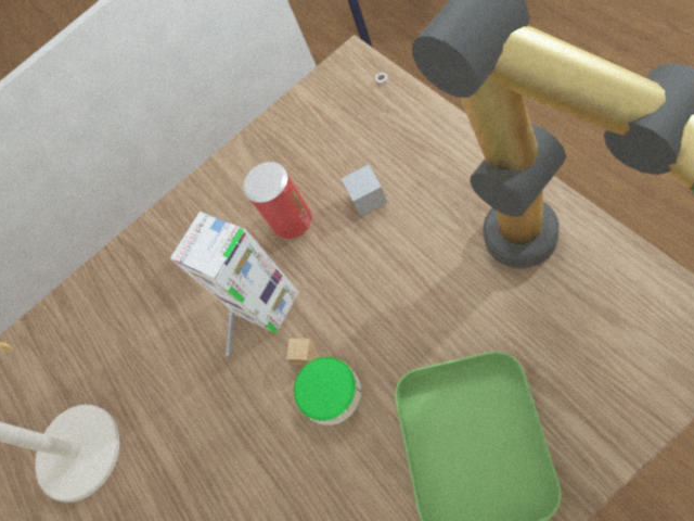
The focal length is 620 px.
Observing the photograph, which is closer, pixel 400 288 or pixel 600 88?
pixel 600 88

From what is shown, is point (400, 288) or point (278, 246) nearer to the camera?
point (400, 288)

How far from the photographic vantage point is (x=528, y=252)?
81.1 centimetres

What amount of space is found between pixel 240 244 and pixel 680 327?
53.5 centimetres

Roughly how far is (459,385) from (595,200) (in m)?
1.022

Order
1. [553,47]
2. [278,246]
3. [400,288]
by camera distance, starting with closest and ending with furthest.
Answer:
1. [553,47]
2. [400,288]
3. [278,246]

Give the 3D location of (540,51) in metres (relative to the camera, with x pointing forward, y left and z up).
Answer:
(0.562, -0.172, 0.186)

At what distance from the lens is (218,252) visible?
740 millimetres

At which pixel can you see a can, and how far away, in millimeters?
[278,200], 862 millimeters

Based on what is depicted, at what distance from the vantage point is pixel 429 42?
0.548 meters

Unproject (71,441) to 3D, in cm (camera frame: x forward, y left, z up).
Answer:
(89.3, 40.5, -26.5)

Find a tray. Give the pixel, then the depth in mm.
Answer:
[476,442], 757 mm

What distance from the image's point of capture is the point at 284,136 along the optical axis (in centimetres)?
105.4

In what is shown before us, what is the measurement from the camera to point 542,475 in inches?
28.46

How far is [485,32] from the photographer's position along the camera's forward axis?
538mm

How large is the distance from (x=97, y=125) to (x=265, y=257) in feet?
2.040

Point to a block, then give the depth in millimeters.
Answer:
(300, 351), 841 millimeters

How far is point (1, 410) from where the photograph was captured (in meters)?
0.966

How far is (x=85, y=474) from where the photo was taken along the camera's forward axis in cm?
86.4

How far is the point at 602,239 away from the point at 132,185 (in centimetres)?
97.9
